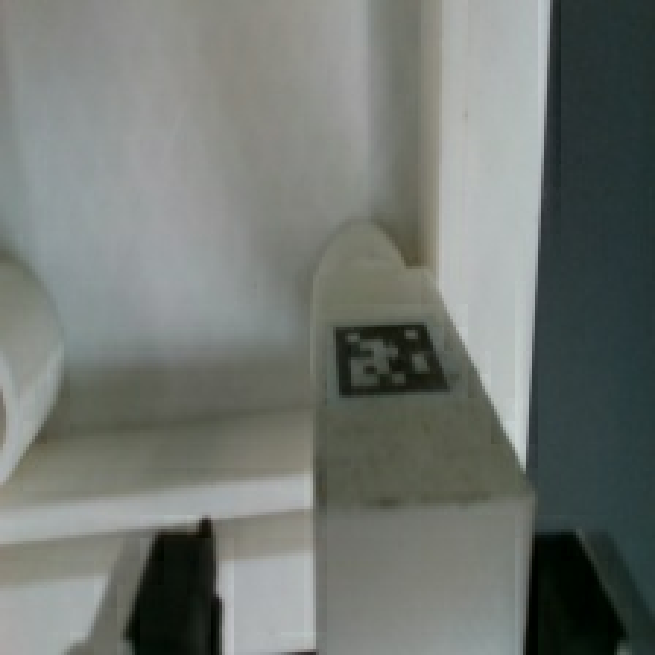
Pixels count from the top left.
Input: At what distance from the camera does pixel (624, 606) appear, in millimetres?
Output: The camera is 71 millimetres from pixel (624, 606).
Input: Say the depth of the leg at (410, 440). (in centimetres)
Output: Roughly 7.7 centimetres from the viewpoint.
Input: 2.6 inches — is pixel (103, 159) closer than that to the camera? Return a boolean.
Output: false
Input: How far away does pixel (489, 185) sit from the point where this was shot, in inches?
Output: Close to 4.8 inches.
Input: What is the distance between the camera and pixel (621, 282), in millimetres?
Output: Approximately 158 millimetres.
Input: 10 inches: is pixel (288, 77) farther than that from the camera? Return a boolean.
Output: false
